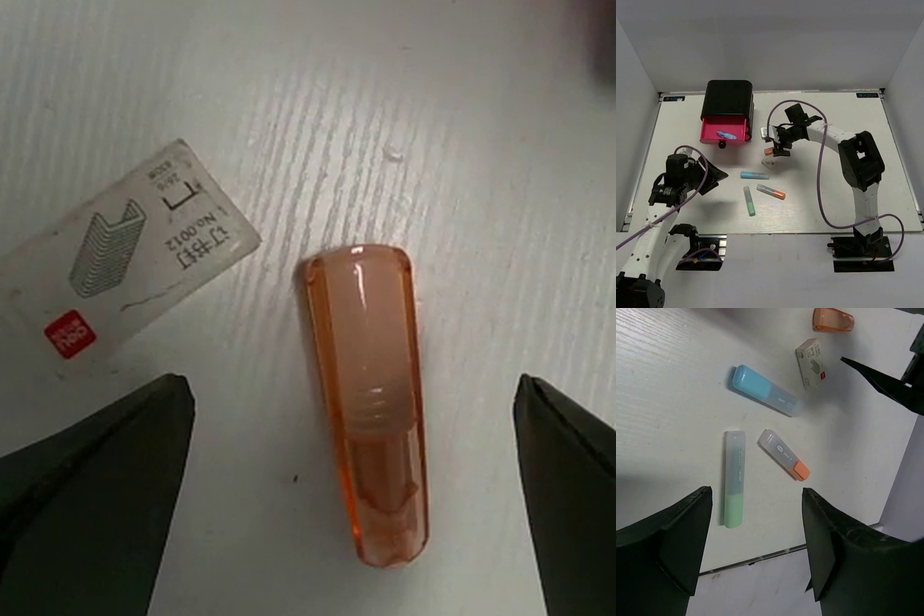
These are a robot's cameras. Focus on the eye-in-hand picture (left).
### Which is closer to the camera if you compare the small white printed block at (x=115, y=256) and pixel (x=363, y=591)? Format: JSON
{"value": "small white printed block at (x=115, y=256)"}

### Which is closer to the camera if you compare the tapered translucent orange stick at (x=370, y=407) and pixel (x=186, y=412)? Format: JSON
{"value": "pixel (x=186, y=412)"}

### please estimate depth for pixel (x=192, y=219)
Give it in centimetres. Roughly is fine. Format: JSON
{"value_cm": 17}

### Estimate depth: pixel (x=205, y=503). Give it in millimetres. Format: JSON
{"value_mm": 186}

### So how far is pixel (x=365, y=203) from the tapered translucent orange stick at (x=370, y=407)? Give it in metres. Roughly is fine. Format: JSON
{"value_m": 0.05}

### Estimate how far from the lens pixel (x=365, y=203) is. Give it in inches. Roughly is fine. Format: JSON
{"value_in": 7}

